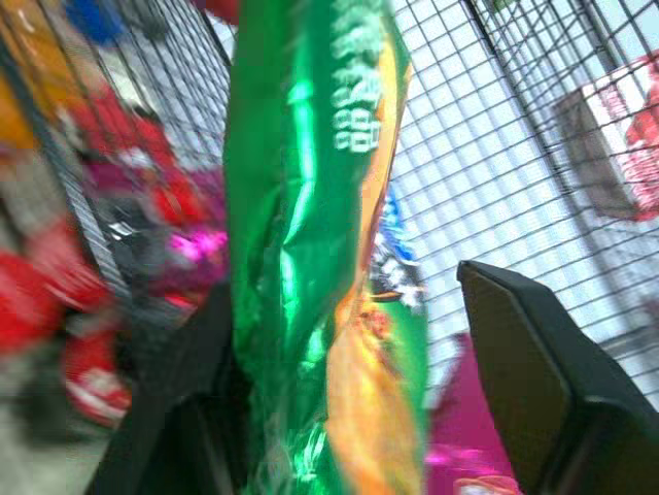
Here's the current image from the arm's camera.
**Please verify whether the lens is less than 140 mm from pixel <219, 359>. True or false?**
True

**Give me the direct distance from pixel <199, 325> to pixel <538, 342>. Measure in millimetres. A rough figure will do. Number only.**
58

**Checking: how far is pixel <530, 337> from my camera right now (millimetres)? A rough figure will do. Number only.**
69

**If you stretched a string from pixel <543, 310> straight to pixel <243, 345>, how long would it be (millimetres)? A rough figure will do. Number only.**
53

